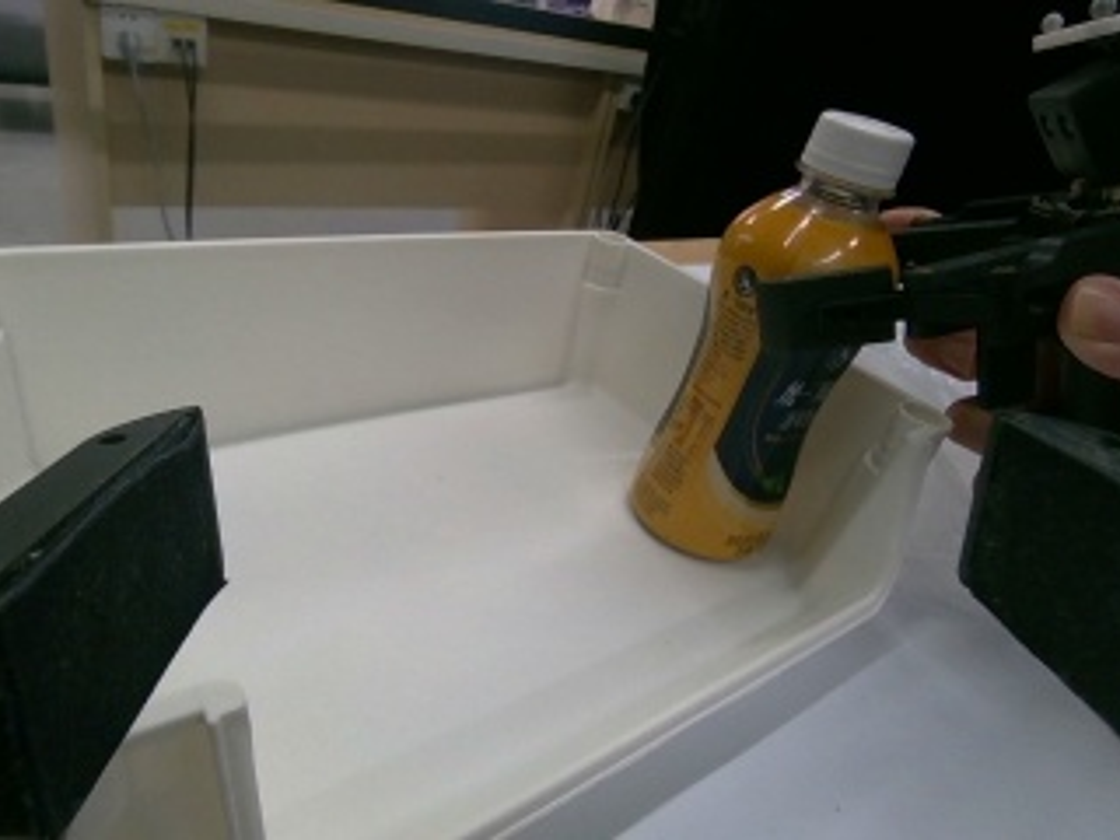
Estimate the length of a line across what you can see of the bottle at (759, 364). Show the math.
Physical span ≈ 16.3 cm
Opposite edges: (678, 551), (865, 121)
Span in the image = √((865 - 678)² + (551 - 121)²) = 469 px
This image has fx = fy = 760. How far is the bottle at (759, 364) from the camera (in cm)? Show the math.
Depth = focal length · physical span / span in the image = 760 · 16.3 / 469 = 26.4 cm
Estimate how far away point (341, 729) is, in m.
0.212
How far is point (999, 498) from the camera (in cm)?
8.9
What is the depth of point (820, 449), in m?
0.304
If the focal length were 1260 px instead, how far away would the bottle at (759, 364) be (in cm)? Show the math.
Depth = focal length · physical span / span in the image = 1260 · 16.3 / 469 = 43.8 cm
